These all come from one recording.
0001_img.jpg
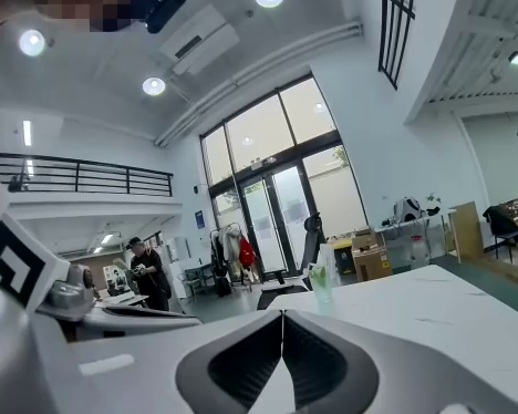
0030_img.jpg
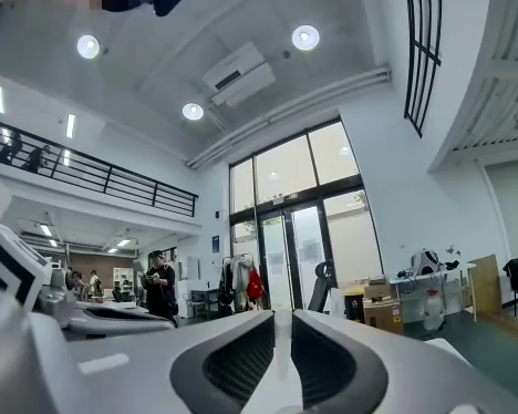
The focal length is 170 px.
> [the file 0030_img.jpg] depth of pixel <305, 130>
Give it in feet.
13.4
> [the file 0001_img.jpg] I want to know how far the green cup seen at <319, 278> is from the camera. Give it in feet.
1.7
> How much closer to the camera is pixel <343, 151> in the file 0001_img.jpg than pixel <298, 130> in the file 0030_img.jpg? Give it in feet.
3.9
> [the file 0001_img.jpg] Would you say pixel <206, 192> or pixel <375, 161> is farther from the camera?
pixel <206, 192>
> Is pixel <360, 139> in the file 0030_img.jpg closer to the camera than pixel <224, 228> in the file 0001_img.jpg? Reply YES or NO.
YES
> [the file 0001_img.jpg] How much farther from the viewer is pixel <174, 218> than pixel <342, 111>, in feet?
7.4
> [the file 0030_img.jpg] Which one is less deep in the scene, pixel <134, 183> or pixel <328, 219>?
pixel <328, 219>
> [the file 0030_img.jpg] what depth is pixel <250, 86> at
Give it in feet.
11.6
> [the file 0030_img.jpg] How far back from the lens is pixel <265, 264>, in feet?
12.4
